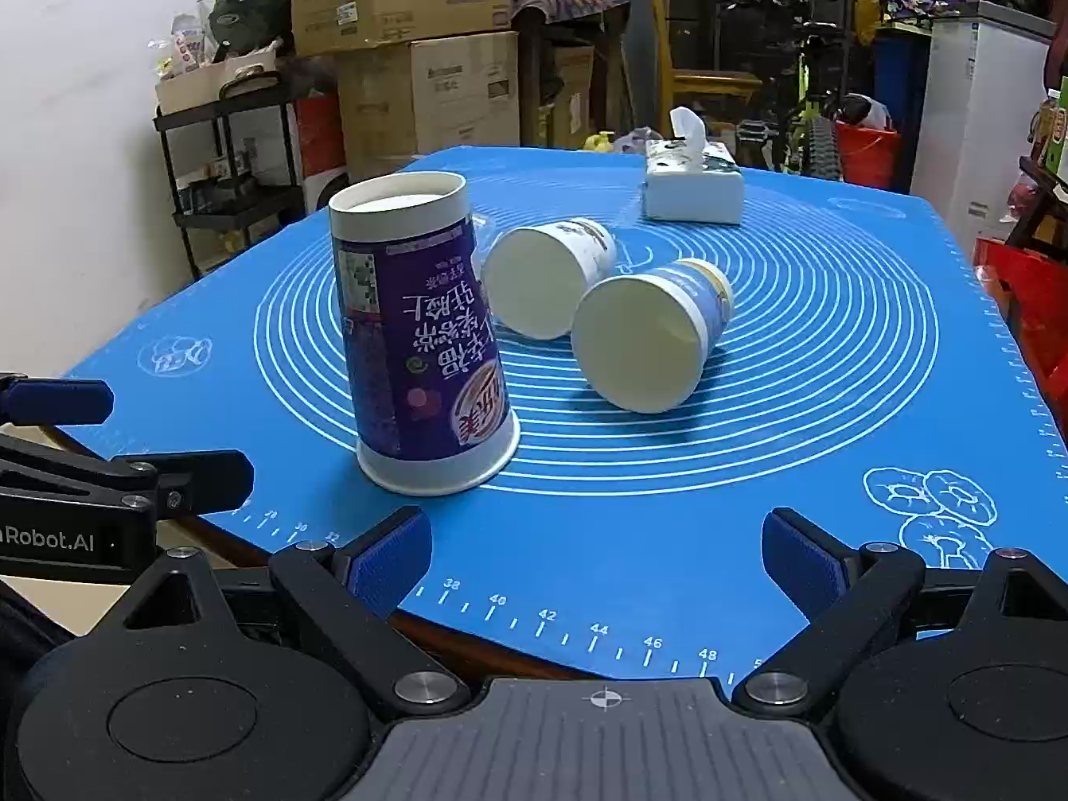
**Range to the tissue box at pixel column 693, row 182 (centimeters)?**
52.6 cm

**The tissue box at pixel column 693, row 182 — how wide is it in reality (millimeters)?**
87 mm

